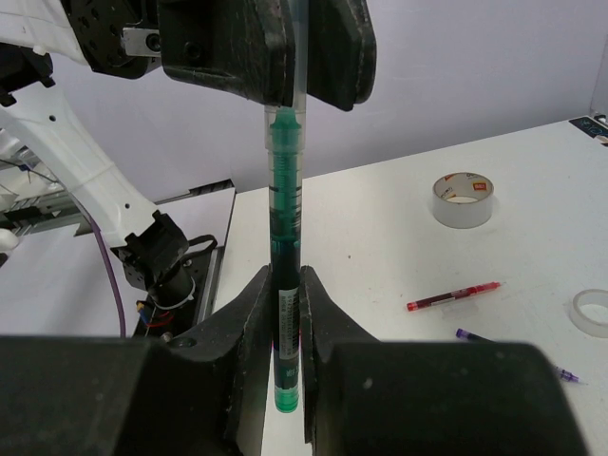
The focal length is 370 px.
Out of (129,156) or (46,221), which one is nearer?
(129,156)

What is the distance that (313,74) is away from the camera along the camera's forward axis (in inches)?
3.63

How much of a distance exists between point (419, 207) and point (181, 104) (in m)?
0.477

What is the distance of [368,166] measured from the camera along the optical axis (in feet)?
2.423

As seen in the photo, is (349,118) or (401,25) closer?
(401,25)

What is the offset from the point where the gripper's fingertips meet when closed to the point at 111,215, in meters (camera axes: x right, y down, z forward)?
(-0.222, -0.038, 0.289)

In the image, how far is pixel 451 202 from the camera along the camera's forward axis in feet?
1.736

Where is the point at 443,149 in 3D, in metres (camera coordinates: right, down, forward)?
(0.270, -0.163, 0.722)

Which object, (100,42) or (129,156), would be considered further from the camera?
(129,156)

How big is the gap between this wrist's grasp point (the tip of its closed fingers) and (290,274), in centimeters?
3.0

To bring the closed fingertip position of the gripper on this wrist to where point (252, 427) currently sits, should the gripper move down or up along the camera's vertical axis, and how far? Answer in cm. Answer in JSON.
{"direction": "down", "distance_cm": 2.7}

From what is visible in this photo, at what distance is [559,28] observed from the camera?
636 mm

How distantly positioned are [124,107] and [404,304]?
61.9 centimetres

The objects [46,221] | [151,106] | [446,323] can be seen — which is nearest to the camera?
[446,323]

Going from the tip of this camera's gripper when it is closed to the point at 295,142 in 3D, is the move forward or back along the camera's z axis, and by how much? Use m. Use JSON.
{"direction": "back", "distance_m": 0.050}

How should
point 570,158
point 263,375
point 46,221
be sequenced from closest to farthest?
1. point 263,375
2. point 570,158
3. point 46,221

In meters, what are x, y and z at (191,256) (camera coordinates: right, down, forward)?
(-0.193, 0.039, 0.637)

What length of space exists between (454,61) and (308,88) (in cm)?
68.7

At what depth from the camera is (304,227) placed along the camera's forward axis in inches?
25.23

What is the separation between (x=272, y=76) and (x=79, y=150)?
42.6cm

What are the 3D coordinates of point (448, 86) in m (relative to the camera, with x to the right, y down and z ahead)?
(0.272, -0.275, 0.695)

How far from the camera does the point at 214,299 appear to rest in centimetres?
56.3

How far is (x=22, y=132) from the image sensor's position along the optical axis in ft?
1.259

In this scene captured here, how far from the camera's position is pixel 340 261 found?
0.558 metres

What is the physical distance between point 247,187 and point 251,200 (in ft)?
0.288

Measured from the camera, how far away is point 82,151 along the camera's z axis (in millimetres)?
417

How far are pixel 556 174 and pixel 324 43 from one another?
64.5cm
